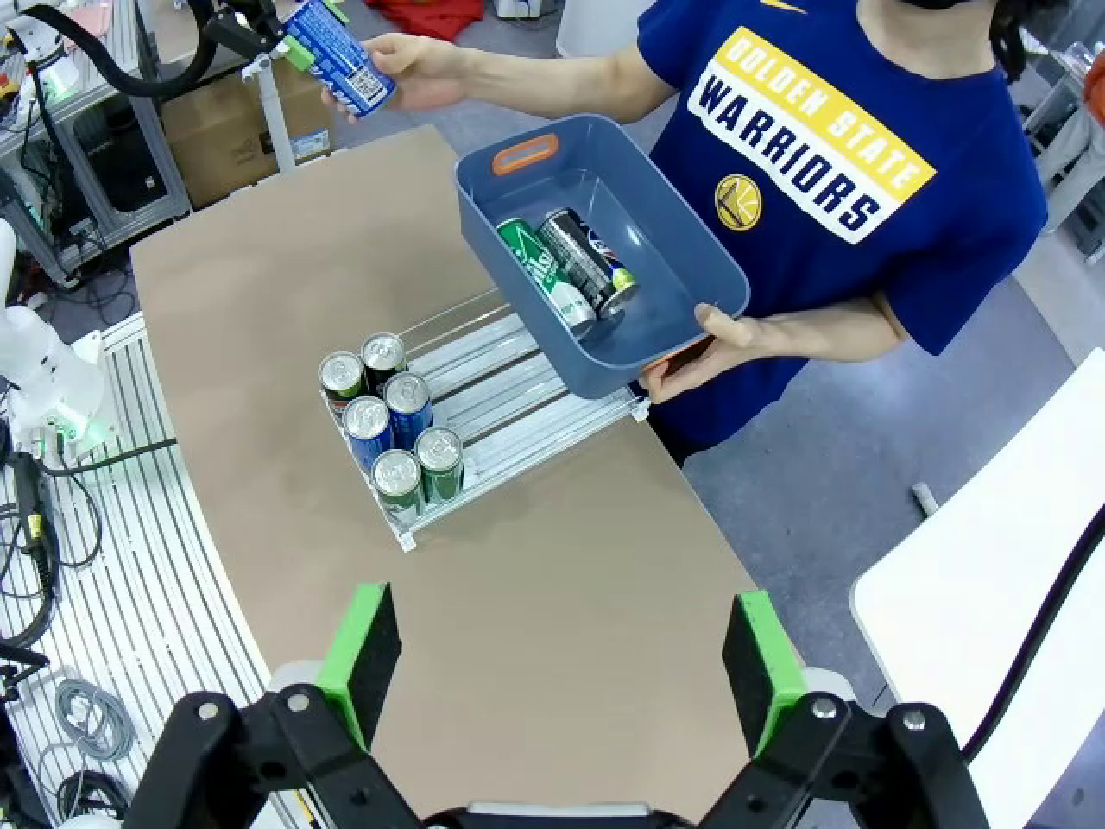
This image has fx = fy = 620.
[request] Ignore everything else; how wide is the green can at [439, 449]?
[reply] 4.4 centimeters.
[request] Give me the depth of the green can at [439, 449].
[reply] 65.7 centimeters.
